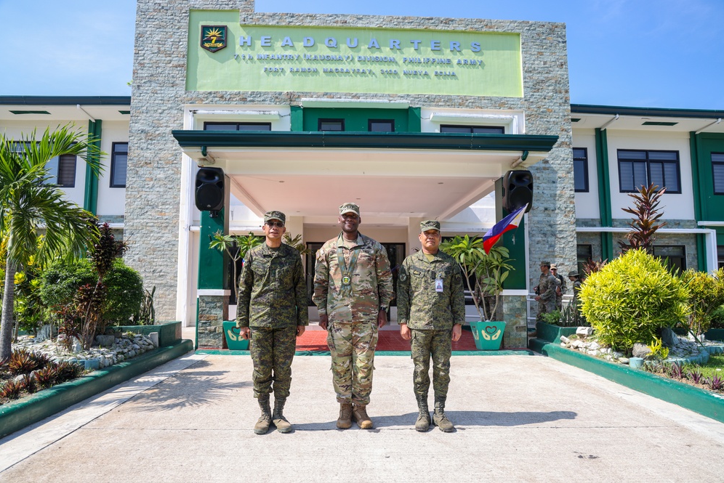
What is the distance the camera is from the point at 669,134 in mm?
14588

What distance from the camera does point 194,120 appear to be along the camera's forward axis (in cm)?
1181

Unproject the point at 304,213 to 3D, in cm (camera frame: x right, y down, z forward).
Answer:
(-172, -83, 1302)

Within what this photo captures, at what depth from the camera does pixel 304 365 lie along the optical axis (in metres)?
6.60

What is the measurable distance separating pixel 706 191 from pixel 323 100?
42.3ft

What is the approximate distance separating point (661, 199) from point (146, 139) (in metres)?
15.9

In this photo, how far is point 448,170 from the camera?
8.24 metres

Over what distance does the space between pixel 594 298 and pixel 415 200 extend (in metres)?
5.22

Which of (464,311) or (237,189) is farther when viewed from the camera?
(237,189)

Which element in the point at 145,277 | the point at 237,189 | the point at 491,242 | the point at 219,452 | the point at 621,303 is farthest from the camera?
the point at 145,277

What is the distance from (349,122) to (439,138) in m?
5.06

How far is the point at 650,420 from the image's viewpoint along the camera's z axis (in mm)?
4102

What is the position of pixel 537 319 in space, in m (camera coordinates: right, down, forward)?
(3.63, 1.61, 8.97)

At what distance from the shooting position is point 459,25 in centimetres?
1251

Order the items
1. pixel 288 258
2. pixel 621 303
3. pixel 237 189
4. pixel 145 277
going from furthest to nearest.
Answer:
pixel 145 277
pixel 237 189
pixel 621 303
pixel 288 258

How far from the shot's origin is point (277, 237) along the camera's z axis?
3907mm

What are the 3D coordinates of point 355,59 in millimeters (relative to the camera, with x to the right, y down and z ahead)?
(-195, -5120, 12211)

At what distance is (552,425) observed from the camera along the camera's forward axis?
3887 mm

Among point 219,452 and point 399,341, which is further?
point 399,341

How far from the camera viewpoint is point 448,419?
404 centimetres

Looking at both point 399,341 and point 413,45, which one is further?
point 413,45

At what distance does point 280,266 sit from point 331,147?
13.4ft

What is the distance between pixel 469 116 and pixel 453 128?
1.74 ft
